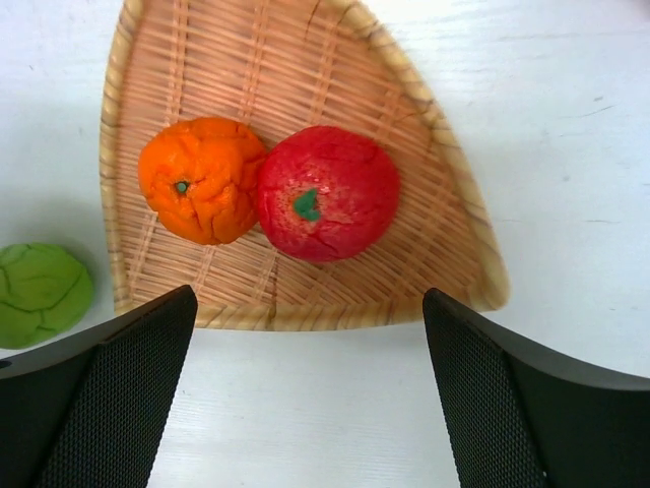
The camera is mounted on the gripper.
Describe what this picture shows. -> A gripper's two dark jaws point toward a woven basket holding an orange round object and a red one, with a wrinkled green object beside it on a white surface.
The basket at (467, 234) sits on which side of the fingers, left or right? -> Right
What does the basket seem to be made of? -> It seems to be made of woven bamboo or wicker.
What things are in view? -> Woven basket, orange, red and green round objects, gripper jaws, white surface
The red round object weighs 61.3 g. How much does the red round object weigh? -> The red round object weighs 61.3 g.
